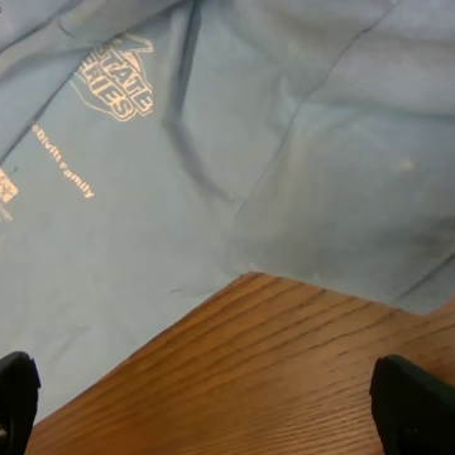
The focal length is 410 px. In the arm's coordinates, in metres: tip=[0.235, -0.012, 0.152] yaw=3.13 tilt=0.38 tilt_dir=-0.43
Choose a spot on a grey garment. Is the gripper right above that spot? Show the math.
Grey garment: pixel (338, 144)
Where the gripper would land: (299, 215)
Gap right in the image ≈ 0.019 m
Gap up in the image ≈ 0.040 m
Image right, in the arm's axes = (cos(yaw), sin(yaw)) = (cos(3.13), sin(3.13)) = (-1.000, 0.012)
Image up, in the arm's axes = (-sin(yaw), cos(yaw)) = (-0.012, -1.000)
Move = gap right * image right + gap up * image up = 0.019 * (-1.000, 0.012) + 0.040 * (-0.012, -1.000) = (-0.019, -0.040) m
Goal = tip + move = (0.235, -0.012) + (-0.019, -0.040) = (0.216, -0.052) m
Distance to move = sqrt((-0.019)^2 + (-0.040)^2) = 0.044 m
Lined up (within 0.02 m)? 0.044 >= 0.02, so no
